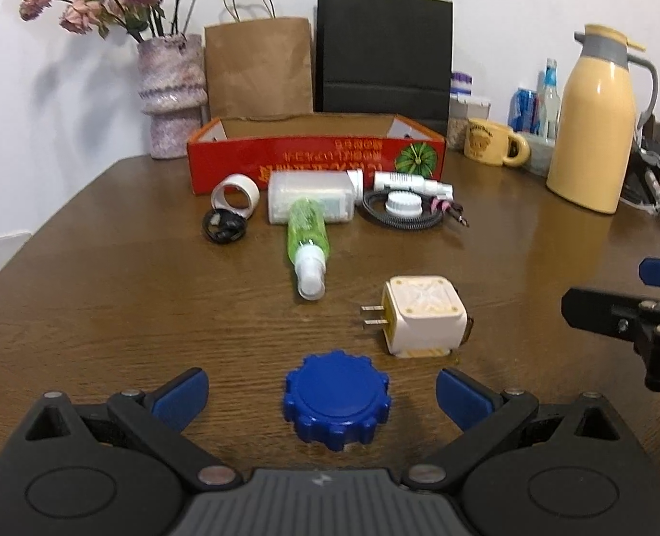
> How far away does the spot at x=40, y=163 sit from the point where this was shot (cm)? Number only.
64.3
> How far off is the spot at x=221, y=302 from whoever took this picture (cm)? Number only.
24.8
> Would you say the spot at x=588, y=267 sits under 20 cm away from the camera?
Nope.
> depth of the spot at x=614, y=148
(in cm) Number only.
40.9
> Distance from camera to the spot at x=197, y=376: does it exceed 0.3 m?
Nope.
